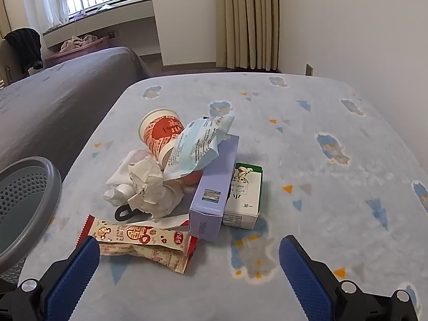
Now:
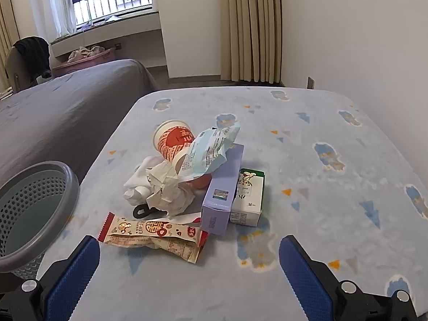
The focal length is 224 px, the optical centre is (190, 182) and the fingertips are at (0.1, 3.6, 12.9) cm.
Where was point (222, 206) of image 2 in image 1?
[213, 210]
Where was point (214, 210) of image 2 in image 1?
[203, 214]
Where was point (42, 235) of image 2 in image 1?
[23, 237]
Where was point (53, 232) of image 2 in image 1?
[34, 234]
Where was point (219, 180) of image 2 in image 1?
[210, 178]
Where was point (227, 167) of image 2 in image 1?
[219, 162]
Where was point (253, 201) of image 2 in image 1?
[250, 202]
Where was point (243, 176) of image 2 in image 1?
[238, 172]
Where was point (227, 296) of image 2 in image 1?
[218, 310]
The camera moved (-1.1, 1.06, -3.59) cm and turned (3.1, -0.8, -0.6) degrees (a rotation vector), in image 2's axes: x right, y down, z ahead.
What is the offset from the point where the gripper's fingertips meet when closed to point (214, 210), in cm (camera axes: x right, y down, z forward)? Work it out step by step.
In image 1: (203, 214)
Lens distortion: small
Corrected for the turn = (203, 214) rotated by (-3.1, 0.8, 0.6) degrees = (206, 227)
Shift in y = 227 - 210 = 17 px
Pixels from centre = 227 - 182 = 45 px
Depth = (focal length × move down - pixels from centre × move ahead) / shift = (224 × 1.06 - 45 × (-3.59)) / 17 = (237.44 - (-161.55)) / 17 = 398.99 / 17 = 23.5 cm
Right of the camera = (x - centre x) × depth / focal length = (214 - 190) × 23.5 / 224 = 2.5 cm
Down from the camera = (y - centre y) × depth / focal length = (210 - 182) × 23.5 / 224 = 2.9 cm
Offset = (right, down, depth) - fingertips = (2.5, 2.9, 23.5) - (0.1, 3.6, 12.9) = (2.4, -0.7, 10.6) cm
Would the fingertips close on that exact spot? no
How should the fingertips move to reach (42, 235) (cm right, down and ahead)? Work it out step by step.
In image 1: (23, 237)
Lens distortion: too large to triangulate
Depth by eye ≈ 27.3 cm
Right of the camera ≈ -22.0 cm
Down from the camera ≈ 7.9 cm
Offset = (right, down, depth) - fingertips = (-22.0, 7.9, 27.3) - (0.1, 3.6, 12.9) = (-22.1, 4.3, 14.4) cm
Would the fingertips close on that exact spot? no
